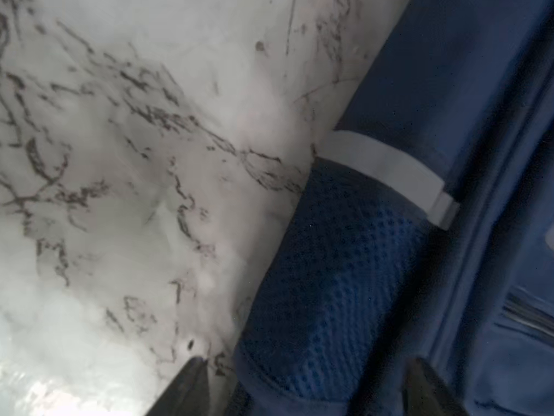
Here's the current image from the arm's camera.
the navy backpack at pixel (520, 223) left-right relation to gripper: Right.
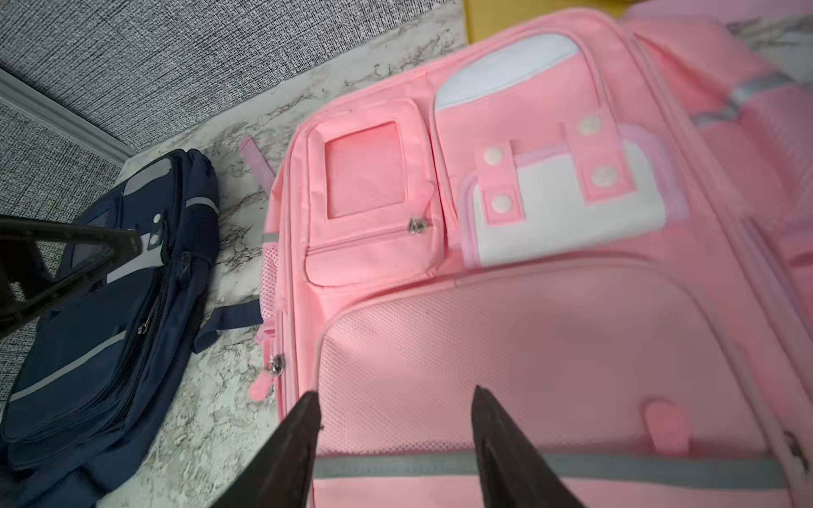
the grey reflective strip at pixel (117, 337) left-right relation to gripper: Left.
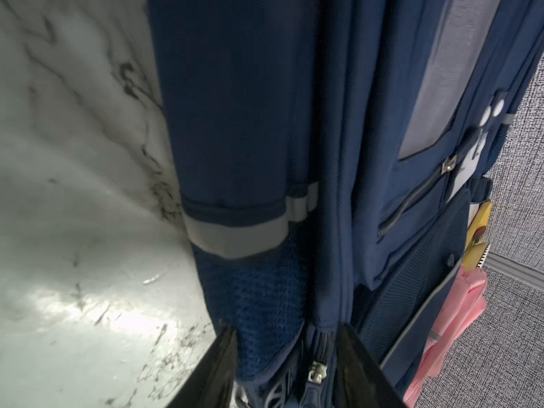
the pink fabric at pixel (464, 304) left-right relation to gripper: Right.
